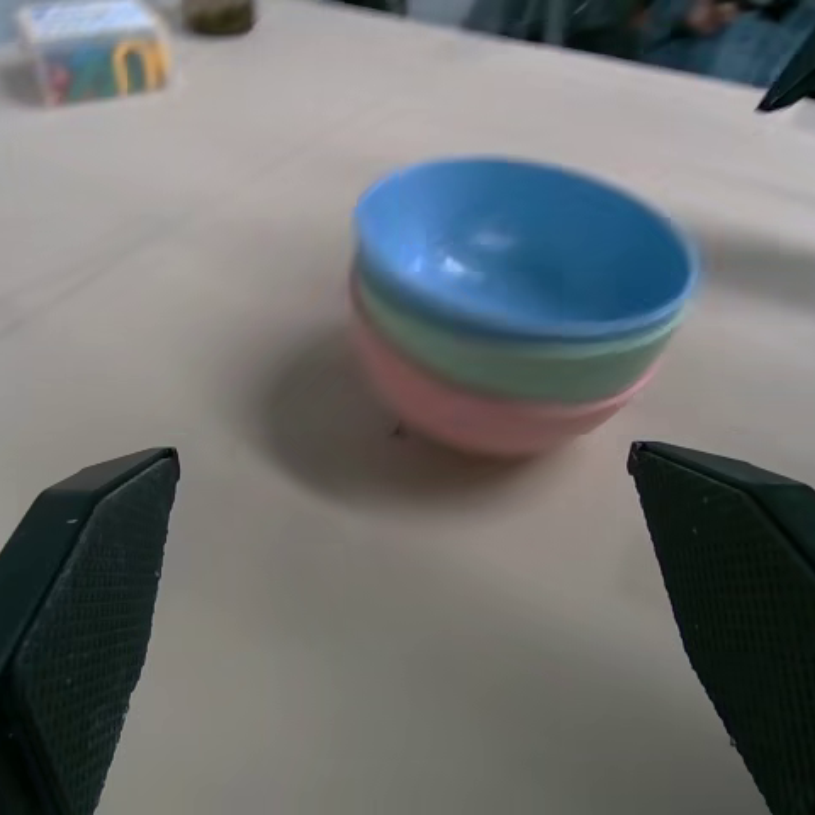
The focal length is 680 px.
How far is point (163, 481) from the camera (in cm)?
9.5
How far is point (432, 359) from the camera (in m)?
0.23
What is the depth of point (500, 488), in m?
0.28
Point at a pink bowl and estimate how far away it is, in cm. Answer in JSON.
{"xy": [471, 423], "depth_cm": 23.9}
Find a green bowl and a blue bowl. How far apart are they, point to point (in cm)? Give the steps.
Green bowl: pixel (554, 372), depth ≈ 22.0 cm
Blue bowl: pixel (498, 247), depth ≈ 32.0 cm
Offset in the image plane ≈ 6.6 cm
Depth offset = 32.0 − 22.0 = 10.0 cm
Distance = √(offset in the image plane² + depth offset²) = √(6.6² + 10.0²) = 12.0 cm
